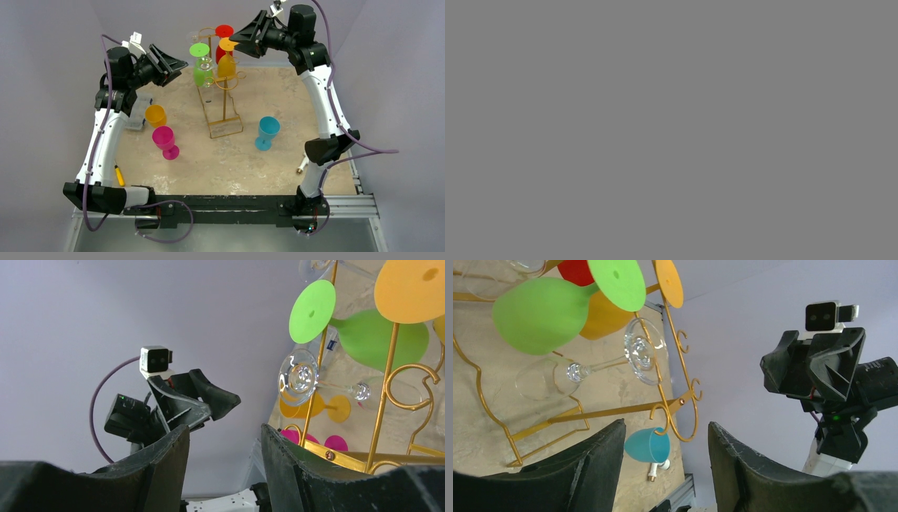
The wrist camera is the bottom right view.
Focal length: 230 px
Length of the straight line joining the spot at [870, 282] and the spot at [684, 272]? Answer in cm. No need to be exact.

57 cm

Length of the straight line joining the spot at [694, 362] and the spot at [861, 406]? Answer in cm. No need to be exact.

66 cm

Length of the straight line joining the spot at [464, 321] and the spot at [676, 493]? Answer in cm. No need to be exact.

78 cm

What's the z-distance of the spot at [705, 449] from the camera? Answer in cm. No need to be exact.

93 cm

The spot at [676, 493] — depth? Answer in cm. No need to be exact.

85 cm

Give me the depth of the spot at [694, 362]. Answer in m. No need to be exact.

0.94 m

